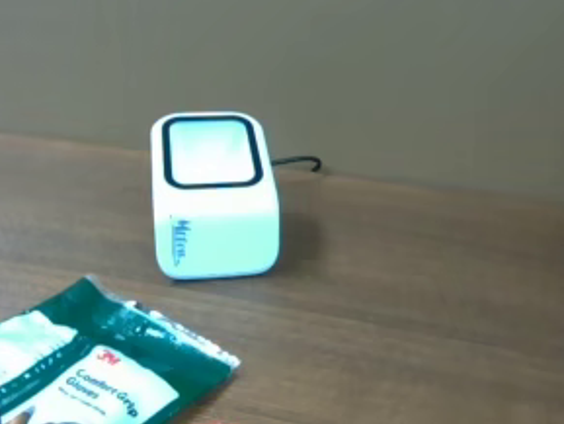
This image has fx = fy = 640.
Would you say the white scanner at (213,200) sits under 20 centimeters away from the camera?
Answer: no
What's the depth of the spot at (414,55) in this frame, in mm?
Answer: 573
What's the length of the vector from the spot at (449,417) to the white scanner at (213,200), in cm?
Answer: 21.0
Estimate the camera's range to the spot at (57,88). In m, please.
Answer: 0.675
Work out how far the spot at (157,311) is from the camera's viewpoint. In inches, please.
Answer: 16.9
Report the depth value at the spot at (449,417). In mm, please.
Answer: 352
